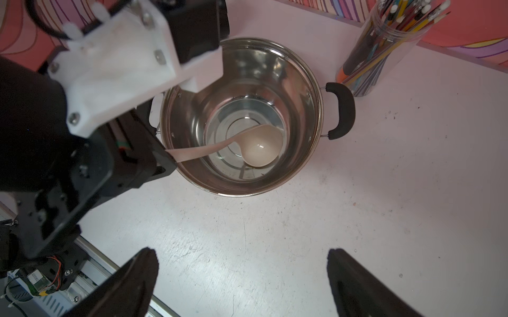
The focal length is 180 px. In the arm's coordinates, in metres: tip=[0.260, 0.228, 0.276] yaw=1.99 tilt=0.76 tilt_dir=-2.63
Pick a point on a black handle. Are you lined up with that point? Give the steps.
Black handle: pixel (339, 89)
Spot straight below the gripper: (257, 226)
Error right in the image ≈ 0.129 m
Error up in the image ≈ 0.193 m
Image right, in the arm's axes = (cos(yaw), sin(yaw)) = (cos(1.99), sin(1.99)) = (-0.407, 0.913)
Image up, in the arm's axes = (-sin(yaw), cos(yaw)) = (-0.913, -0.407)
Move = error right * image right + error up * image up = 0.129 * (-0.407, 0.913) + 0.193 * (-0.913, -0.407) = (-0.229, 0.039) m
Target = tip + move = (0.260, 0.228) + (-0.229, 0.039) = (0.031, 0.267) m
Length of the move = sqrt((-0.229)^2 + 0.039^2) = 0.232 m
Lined up (within 0.02 m)? 0.232 >= 0.02, so no
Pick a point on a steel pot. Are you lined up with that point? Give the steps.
Steel pot: pixel (267, 88)
Spot straight below the gripper: (257, 226)
Error right in the image ≈ 0.024 m
Error up in the image ≈ 0.262 m
Image right, in the arm's axes = (cos(yaw), sin(yaw)) = (cos(1.99), sin(1.99)) = (-0.407, 0.913)
Image up, in the arm's axes = (-sin(yaw), cos(yaw)) = (-0.913, -0.407)
Move = error right * image right + error up * image up = 0.024 * (-0.407, 0.913) + 0.262 * (-0.913, -0.407) = (-0.249, -0.085) m
Target = tip + move = (0.260, 0.228) + (-0.249, -0.085) = (0.011, 0.143) m
Length of the move = sqrt((-0.249)^2 + (-0.085)^2) = 0.263 m
Lined up (within 0.02 m)? 0.263 >= 0.02, so no
